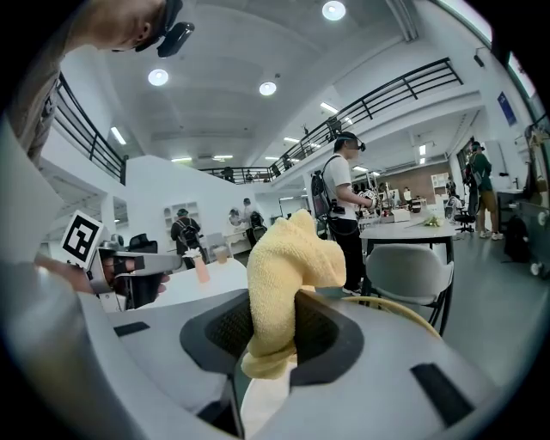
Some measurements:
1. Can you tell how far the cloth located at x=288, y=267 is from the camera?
Approximately 0.3 ft.
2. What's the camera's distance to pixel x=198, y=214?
Roughly 10.6 ft.
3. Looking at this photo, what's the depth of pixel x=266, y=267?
Roughly 0.3 ft from the viewpoint.
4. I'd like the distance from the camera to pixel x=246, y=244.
Roughly 12.8 ft from the viewpoint.
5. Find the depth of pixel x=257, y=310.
Close to 0.3 ft.
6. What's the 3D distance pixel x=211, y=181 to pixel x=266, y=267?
About 13.7 ft, straight-line.
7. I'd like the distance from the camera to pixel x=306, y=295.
Maybe 0.3 ft.
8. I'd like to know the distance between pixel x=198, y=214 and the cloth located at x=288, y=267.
12.5 ft or so.
